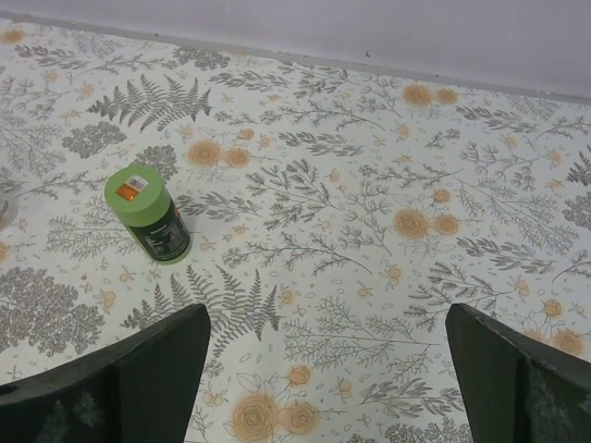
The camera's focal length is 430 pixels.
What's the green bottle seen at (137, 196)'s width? 4.8 cm
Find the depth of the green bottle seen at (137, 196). 36.4 cm
